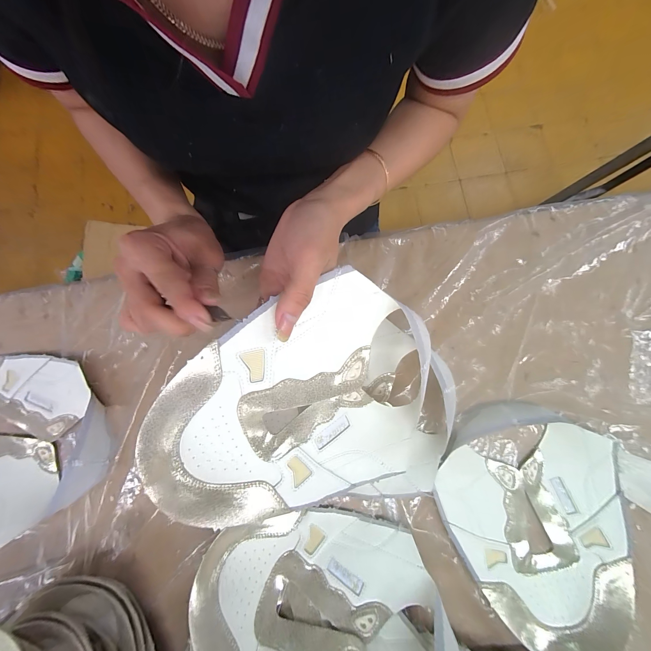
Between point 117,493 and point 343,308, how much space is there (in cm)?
31.0

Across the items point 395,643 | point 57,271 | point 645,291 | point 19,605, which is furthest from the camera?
point 57,271

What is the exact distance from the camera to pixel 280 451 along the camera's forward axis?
0.215m

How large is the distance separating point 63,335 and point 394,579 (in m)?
0.428

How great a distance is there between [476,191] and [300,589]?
134.2cm

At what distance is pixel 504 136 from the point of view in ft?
3.944

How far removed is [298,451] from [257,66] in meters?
0.269

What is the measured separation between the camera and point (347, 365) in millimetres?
216

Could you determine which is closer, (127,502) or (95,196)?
(127,502)

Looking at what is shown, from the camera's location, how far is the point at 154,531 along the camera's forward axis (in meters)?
0.285

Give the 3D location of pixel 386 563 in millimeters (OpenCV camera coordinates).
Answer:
(57, 225, 262)

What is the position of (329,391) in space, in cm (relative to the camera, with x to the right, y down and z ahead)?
(0.3, 5.1, 21.1)

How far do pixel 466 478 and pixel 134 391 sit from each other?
14.42 inches

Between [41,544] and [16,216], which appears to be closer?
[41,544]

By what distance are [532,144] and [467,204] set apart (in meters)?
0.445

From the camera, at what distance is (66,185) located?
3.831 feet

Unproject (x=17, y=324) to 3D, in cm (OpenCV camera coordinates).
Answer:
(-35.5, -0.1, 32.0)

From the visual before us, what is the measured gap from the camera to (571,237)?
1.063 ft

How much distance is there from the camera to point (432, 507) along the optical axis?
0.282m

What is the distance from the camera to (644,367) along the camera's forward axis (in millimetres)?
301

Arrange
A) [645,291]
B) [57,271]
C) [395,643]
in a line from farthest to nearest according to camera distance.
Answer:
1. [57,271]
2. [645,291]
3. [395,643]

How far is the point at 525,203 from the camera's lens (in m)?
1.109

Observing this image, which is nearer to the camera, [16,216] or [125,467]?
[125,467]
